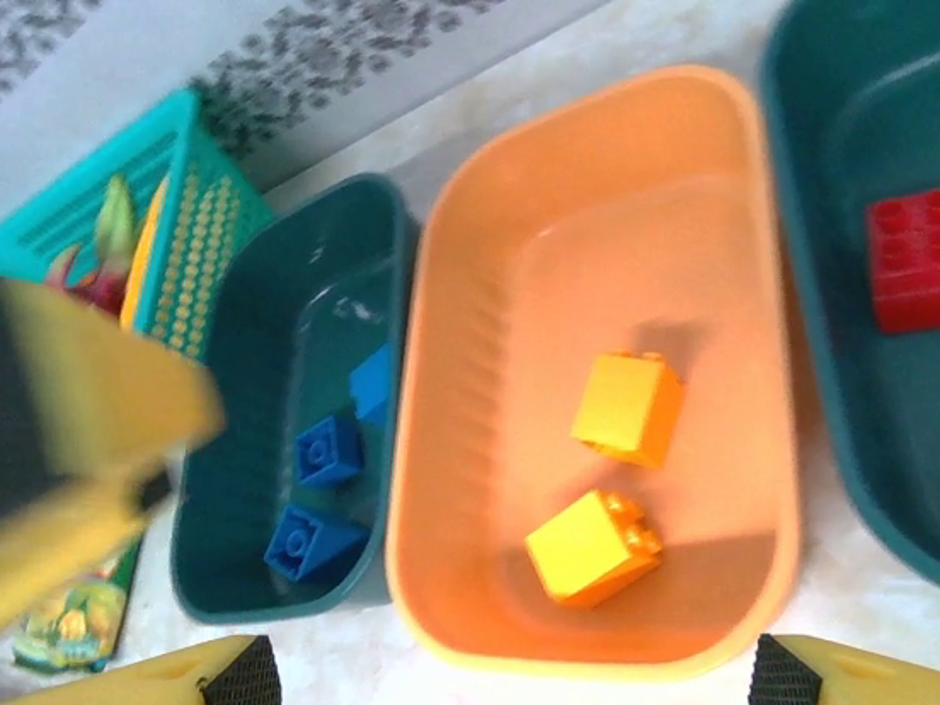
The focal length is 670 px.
For the fingers to line up with the red lego near x=923, y=263, the hand should shift 0.151 m right.
Seen from the wrist camera, the orange container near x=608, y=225 sits off the gripper axis vertically, at 0.010 m up.
The forward distance from the fingertips along the gripper's axis to the orange container is 0.289 m.
